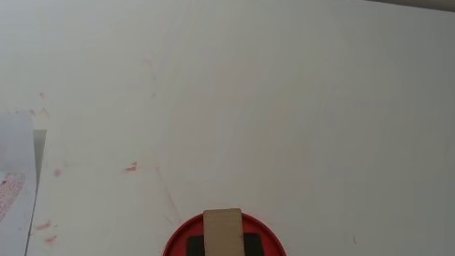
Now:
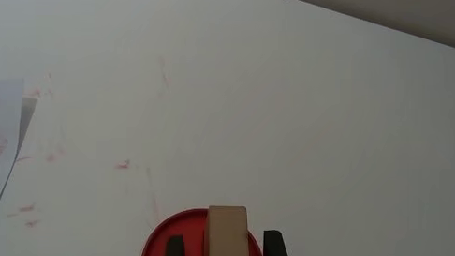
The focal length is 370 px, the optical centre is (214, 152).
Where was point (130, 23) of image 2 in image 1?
[116, 38]
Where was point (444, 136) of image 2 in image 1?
[439, 86]
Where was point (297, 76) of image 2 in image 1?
[288, 57]
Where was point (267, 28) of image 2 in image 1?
[248, 18]
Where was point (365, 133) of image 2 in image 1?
[366, 98]
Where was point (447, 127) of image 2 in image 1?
[440, 77]
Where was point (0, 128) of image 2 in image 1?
[12, 163]
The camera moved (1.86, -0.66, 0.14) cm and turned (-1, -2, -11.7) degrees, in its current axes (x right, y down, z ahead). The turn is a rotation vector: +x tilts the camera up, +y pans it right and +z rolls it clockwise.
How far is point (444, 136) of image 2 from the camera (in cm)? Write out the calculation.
In image 1: (439, 86)
Lens distortion: small
With the camera's turn undone = (439, 86) rotated by (1, 2, 11.7) degrees = (467, 127)
Shift in x = 467 − 444 = 23 px
Pixels from centre = 467 − 214 = 253 px
Depth = (focal length × move right − pixels from centre × move ahead) ÷ shift = (370 × 1.86 − 253 × 0.14) ÷ 23 = (688.2 − 35.42) ÷ 23 = 652.78 ÷ 23 = 28.4 cm
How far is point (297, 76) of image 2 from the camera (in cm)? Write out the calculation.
In image 1: (288, 57)
Lens distortion: small
With the camera's turn undone = (288, 57) rotated by (1, 2, 11.7) degrees = (320, 68)
Shift in x = 320 − 297 = 23 px
Pixels from centre = 320 − 214 = 106 px
Depth = (focal length × move right − pixels from centre × move ahead) ÷ shift = (370 × 1.86 − 106 × 0.14) ÷ 23 = (688.2 − 14.84) ÷ 23 = 673.36 ÷ 23 = 29.3 cm
